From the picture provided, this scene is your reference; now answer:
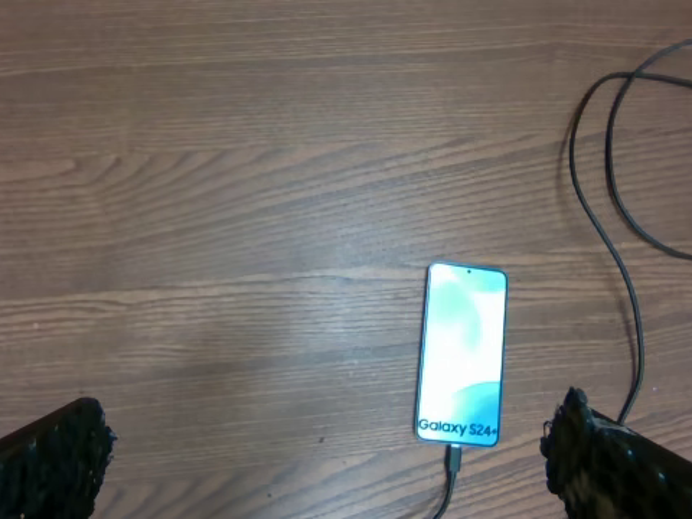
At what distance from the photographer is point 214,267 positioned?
1.358 ft

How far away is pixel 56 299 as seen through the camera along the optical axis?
39.3 centimetres

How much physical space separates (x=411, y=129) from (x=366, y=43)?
0.327 feet

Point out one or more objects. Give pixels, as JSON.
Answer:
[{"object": "black cable", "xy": [637, 325]}]

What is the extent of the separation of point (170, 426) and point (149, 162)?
0.765 feet

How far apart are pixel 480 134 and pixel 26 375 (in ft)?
1.525

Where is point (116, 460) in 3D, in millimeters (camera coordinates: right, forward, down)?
(-189, 378, 165)

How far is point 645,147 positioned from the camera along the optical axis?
492mm

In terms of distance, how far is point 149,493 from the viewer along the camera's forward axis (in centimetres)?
37.7

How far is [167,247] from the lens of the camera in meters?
0.412

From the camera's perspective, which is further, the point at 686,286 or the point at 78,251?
the point at 686,286

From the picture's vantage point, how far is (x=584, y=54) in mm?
503

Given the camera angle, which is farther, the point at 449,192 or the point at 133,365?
the point at 449,192

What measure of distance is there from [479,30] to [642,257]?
285mm

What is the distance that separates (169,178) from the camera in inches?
16.65

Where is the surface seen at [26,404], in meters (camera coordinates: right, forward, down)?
(-0.262, 0.376, 0.119)

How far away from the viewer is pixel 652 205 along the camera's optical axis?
48.1cm
